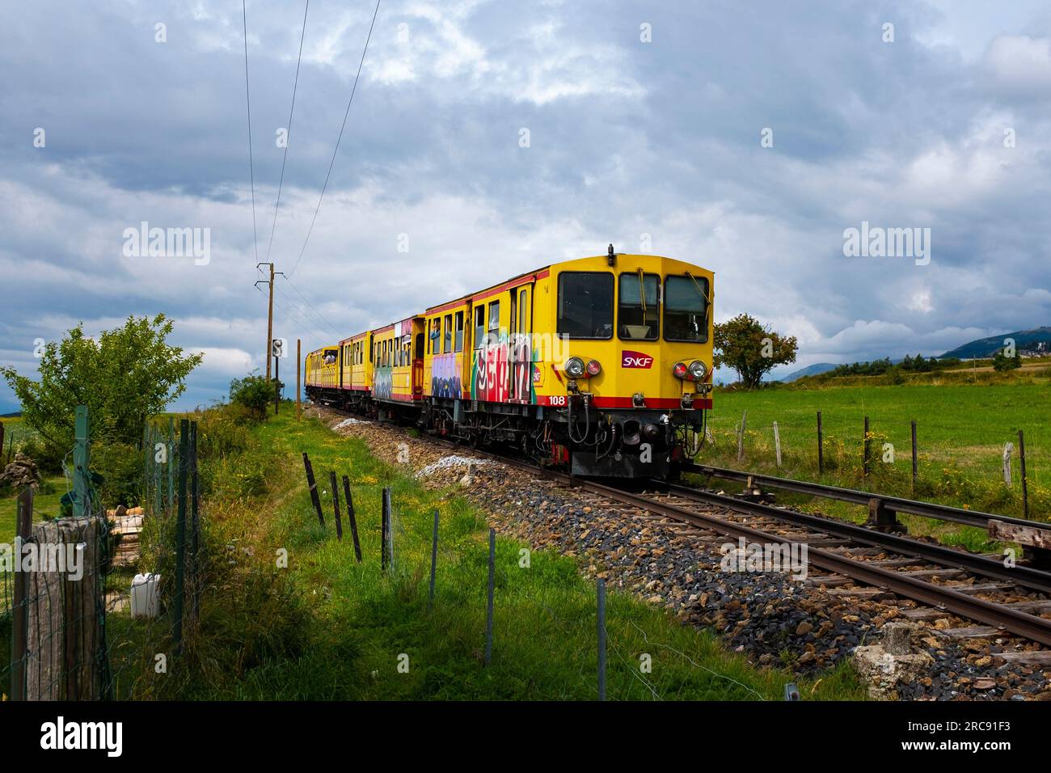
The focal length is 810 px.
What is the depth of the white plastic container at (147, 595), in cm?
671.1
